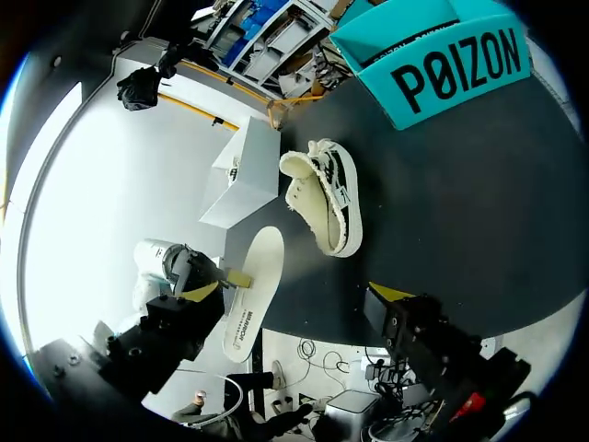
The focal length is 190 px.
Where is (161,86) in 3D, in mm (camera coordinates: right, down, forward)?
(-1493, -1486, 1374)

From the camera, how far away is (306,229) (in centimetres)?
44.8

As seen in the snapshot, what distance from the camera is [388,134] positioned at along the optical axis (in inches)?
13.01

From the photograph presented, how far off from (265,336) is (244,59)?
3.216 metres

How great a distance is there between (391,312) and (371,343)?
0.266 m

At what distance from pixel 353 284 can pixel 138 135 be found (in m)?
2.080

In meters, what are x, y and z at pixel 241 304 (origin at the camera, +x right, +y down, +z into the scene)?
(-0.089, 0.139, 0.288)

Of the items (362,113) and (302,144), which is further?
(302,144)

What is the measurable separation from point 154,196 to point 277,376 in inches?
75.46

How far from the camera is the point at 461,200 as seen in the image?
0.674 feet

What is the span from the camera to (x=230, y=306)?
0.653 metres

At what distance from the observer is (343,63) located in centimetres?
122.9

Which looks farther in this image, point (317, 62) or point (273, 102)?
point (273, 102)

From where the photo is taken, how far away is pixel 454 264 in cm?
19.7

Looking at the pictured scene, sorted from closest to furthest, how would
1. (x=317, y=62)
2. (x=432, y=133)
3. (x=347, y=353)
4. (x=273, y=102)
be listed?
1. (x=432, y=133)
2. (x=347, y=353)
3. (x=317, y=62)
4. (x=273, y=102)

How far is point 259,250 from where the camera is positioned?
336 mm

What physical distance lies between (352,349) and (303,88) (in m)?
2.645

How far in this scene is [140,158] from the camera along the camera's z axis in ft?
4.171

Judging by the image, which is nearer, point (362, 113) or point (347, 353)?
point (362, 113)

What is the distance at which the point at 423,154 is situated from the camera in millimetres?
267

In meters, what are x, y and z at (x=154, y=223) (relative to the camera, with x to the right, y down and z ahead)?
(-1.164, 0.031, 1.289)

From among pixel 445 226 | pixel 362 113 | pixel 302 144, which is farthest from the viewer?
pixel 302 144

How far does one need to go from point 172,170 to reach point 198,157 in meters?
0.305
